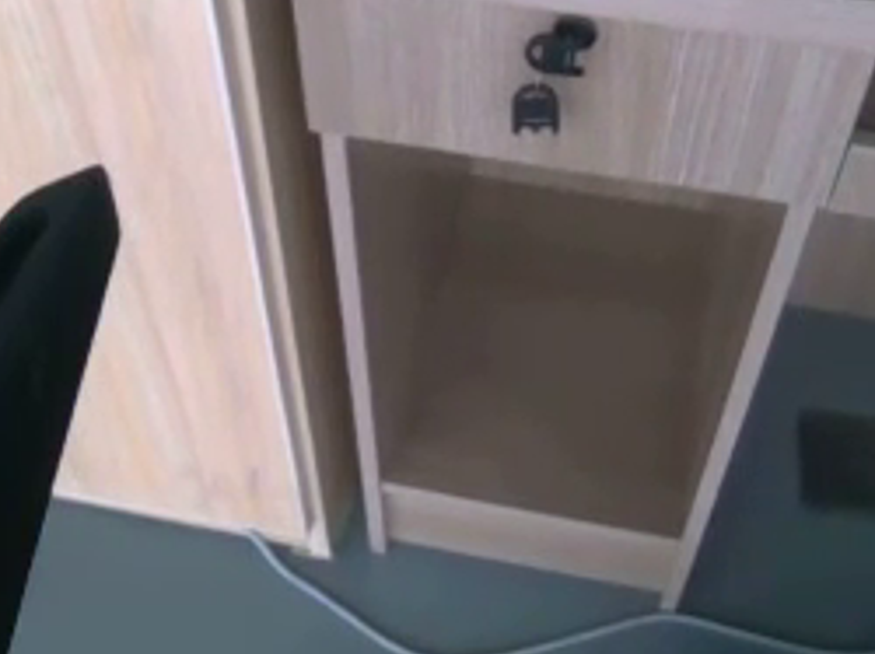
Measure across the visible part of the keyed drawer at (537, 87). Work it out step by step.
True span ≈ 27.1 cm
Edges: (303, 55), (837, 129)
Span in pixels = √((837 - 303)² + (129 - 55)²) = 539 px
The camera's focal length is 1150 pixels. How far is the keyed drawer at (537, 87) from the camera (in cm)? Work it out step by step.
Distance = focal length · true span / span in pixels = 1150 · 27.1 / 539 = 57.8 cm
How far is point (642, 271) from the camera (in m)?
1.102
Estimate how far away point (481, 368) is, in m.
1.033
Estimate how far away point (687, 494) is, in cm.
92.7
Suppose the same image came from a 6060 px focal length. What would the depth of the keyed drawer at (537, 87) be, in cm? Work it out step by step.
Distance = focal length · true span / span in pixels = 6060 · 27.1 / 539 = 304.7 cm
